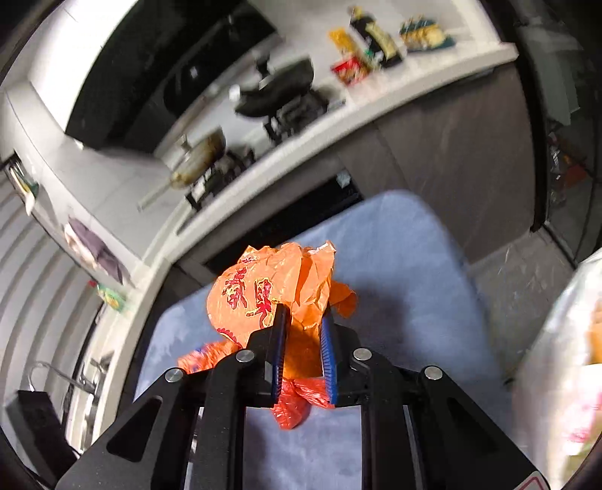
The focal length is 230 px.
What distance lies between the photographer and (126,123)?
723mm

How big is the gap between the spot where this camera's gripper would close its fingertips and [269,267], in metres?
0.04

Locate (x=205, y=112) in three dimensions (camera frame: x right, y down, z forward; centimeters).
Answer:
(-47.0, -68.4, 90.5)

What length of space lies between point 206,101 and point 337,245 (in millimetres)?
1010

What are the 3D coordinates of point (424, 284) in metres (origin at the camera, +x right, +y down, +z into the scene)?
(0.110, 0.027, 0.190)

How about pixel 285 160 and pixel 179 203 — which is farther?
pixel 179 203

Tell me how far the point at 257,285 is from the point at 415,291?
0.14 meters

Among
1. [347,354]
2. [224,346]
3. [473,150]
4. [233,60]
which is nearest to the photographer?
[347,354]

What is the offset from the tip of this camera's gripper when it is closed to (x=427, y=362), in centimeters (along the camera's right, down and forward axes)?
(9.4, 4.6, 1.6)

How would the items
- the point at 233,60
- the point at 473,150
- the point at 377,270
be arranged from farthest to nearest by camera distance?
the point at 233,60
the point at 473,150
the point at 377,270

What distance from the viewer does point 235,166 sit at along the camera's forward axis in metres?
0.76

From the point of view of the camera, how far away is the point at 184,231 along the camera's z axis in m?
0.76

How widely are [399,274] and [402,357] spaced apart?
82mm

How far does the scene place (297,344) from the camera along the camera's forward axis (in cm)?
10.6

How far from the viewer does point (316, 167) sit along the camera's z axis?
54.6 cm

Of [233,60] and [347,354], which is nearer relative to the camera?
[347,354]

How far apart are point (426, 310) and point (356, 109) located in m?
0.45

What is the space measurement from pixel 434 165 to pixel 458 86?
0.23 m

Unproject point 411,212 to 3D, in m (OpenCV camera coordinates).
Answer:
(0.129, -0.049, 0.252)

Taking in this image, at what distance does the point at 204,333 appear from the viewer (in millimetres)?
364

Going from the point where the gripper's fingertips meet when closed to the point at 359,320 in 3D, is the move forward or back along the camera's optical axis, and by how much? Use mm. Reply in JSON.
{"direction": "forward", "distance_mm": 80}

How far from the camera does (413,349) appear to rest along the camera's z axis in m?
0.16

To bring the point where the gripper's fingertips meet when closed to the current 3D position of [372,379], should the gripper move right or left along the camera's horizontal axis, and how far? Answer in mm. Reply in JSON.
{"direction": "right", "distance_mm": 20}

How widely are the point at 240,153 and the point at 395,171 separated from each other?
78.5 cm

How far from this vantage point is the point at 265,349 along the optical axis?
0.08m

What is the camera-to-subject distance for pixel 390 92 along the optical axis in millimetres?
392

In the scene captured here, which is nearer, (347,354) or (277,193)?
(347,354)
